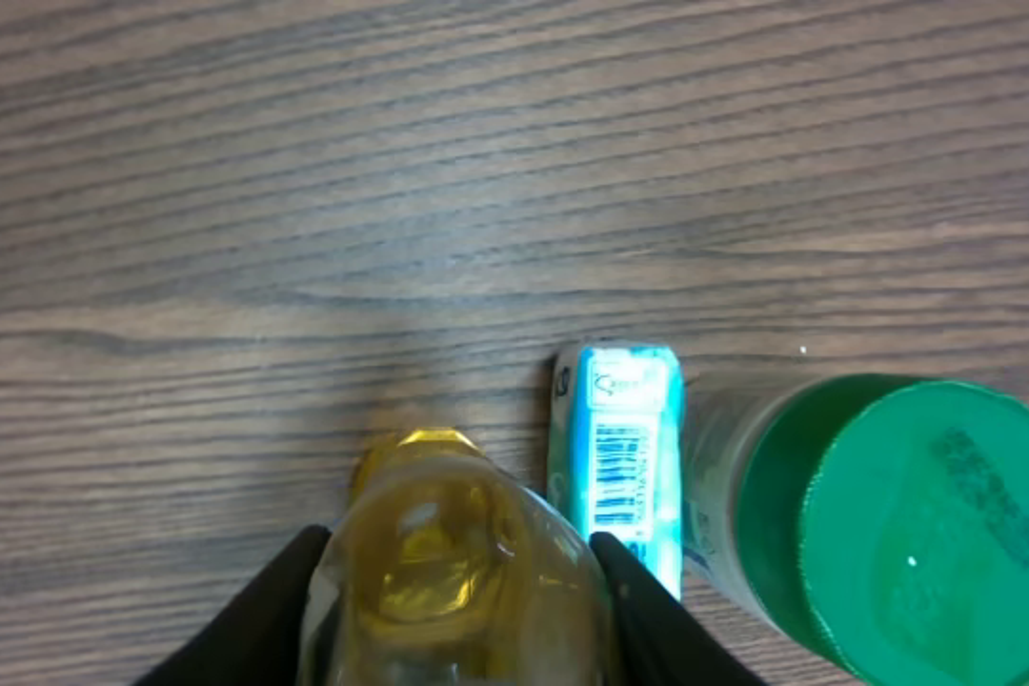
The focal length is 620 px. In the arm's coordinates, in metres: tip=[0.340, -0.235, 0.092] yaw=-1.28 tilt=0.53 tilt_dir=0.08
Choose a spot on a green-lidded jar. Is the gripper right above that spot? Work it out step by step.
Green-lidded jar: pixel (877, 479)
Where the gripper would land: (414, 470)
Offset right in the picture ≈ 0.086 m
Offset up in the picture ≈ 0.010 m
Picture right, in the arm's axes = (cos(yaw), sin(yaw)) = (cos(-1.28), sin(-1.28)) = (0.287, -0.958)
Picture up, in the arm's axes = (-sin(yaw), cos(yaw)) = (0.958, 0.287)
Move = offset right × picture right + offset up × picture up = 0.086 × (0.287, -0.958) + 0.010 × (0.958, 0.287) = (0.034, -0.080) m
New position = tip + move = (0.340, -0.235) + (0.034, -0.080) = (0.374, -0.315) m
Distance to move = √(0.034² + (-0.080)²) = 0.087 m
Lined up (within 0.02 m)? 0.087 ≥ 0.02, so no
